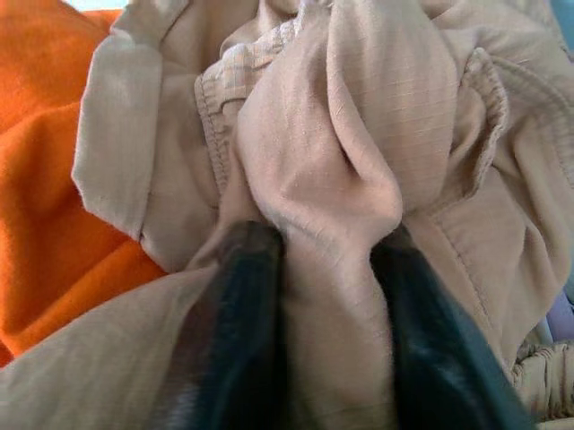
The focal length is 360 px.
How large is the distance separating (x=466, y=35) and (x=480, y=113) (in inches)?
0.91

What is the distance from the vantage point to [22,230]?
0.082 metres

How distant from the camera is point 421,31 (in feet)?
0.304

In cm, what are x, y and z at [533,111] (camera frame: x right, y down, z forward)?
(7.3, -2.9, 10.8)

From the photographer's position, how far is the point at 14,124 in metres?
0.094

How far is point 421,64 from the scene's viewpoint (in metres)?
0.089

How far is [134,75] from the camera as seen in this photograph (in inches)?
4.10

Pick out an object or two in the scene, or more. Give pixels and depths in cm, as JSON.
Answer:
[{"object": "tan garment", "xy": [359, 144], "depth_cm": 8.0}]

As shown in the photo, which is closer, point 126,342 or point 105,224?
point 126,342

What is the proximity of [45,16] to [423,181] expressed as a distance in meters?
0.119

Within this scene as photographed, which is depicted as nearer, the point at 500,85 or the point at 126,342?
the point at 126,342

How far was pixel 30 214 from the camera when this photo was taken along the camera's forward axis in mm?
83

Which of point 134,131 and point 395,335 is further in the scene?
point 134,131

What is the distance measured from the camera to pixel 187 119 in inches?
4.39

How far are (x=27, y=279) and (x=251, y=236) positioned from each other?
50 millimetres

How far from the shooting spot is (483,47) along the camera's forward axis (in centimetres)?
10.0

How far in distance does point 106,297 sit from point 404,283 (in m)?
0.068

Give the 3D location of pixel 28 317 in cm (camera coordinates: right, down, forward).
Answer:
(-5.6, 2.3, 7.8)
